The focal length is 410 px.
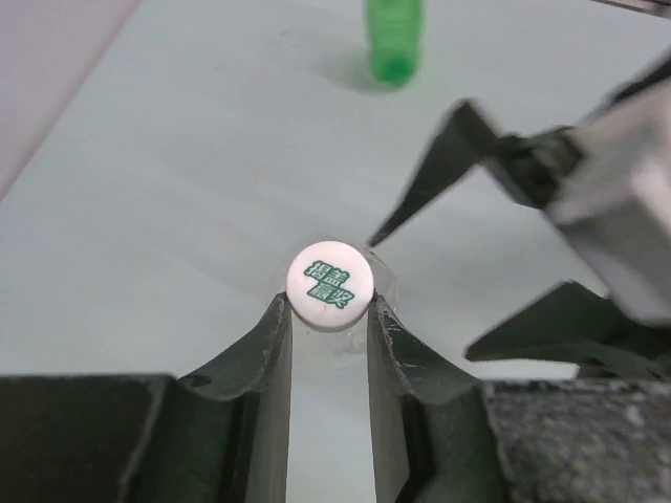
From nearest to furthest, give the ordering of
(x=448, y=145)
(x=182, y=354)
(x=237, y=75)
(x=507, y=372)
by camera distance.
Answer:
(x=448, y=145)
(x=507, y=372)
(x=182, y=354)
(x=237, y=75)

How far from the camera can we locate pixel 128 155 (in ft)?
1.713

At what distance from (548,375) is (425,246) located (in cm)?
17.2

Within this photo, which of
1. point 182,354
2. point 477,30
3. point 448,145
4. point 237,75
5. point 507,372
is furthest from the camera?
point 237,75

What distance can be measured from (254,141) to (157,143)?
0.425ft

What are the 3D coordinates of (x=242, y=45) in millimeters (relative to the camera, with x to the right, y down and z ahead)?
(-129, -279, 544)

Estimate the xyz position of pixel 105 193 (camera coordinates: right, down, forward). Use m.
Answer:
(-0.295, -0.077, 0.512)

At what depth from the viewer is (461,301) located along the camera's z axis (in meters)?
0.417

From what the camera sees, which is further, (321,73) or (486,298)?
(321,73)

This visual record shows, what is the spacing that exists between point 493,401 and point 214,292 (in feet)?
1.472

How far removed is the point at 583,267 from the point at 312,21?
44.6 centimetres

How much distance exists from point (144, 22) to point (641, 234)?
68.0cm

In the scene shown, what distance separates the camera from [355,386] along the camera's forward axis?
16.13 inches

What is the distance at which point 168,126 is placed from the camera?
1.723ft

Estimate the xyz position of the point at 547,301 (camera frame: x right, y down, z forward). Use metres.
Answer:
(0.118, 0.026, 0.231)

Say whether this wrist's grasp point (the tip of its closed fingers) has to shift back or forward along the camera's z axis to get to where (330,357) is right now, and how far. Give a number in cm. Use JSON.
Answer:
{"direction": "forward", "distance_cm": 27.1}

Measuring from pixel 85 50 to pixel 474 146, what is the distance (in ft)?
2.030

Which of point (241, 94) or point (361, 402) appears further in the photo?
point (241, 94)

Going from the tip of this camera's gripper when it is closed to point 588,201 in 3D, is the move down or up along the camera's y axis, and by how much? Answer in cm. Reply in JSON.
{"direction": "up", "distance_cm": 3.1}

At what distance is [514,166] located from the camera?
18.9 cm

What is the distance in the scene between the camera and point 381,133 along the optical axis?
48.0 centimetres

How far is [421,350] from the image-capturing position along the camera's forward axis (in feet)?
0.306

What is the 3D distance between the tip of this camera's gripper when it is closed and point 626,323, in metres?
0.128

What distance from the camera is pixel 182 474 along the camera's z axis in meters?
0.043

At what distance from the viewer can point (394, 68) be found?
470mm

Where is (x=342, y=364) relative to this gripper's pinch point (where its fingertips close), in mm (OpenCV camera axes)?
(5, 94, 268)

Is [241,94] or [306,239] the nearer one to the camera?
[306,239]
